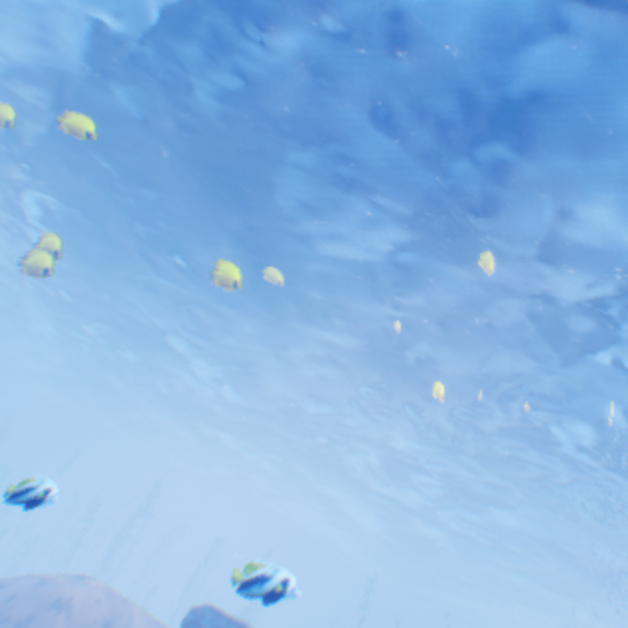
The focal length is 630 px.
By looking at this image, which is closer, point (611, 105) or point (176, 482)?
point (611, 105)

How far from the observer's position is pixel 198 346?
32.7 meters

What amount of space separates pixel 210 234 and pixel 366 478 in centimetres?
2457

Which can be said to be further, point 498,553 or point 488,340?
point 498,553

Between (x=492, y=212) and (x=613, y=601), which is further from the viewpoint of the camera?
(x=613, y=601)

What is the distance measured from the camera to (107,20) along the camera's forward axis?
565 inches

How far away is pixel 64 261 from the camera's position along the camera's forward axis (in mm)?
30598

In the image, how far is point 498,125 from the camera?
11234 millimetres

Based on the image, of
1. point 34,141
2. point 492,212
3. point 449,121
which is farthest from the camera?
point 34,141

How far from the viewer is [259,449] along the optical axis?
156 ft

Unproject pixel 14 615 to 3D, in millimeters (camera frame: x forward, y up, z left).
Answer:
(12411, -4818, 4697)

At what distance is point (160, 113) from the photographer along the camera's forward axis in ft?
54.3

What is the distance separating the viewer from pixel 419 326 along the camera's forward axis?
20015 millimetres

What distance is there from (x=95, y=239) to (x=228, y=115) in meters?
12.9

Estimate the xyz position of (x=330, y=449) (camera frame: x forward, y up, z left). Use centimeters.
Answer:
(3863, -764, -134)

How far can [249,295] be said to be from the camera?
24.2m

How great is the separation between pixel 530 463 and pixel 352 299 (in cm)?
1152

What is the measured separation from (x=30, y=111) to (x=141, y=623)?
14.2 m

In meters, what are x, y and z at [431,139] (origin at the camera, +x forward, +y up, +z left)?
(12.47, 3.60, -2.43)

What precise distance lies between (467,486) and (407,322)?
53.0 feet

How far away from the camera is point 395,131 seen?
504 inches

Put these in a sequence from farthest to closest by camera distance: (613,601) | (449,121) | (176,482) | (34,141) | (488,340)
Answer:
1. (176,482)
2. (613,601)
3. (34,141)
4. (488,340)
5. (449,121)

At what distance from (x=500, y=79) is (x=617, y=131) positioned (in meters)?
2.25
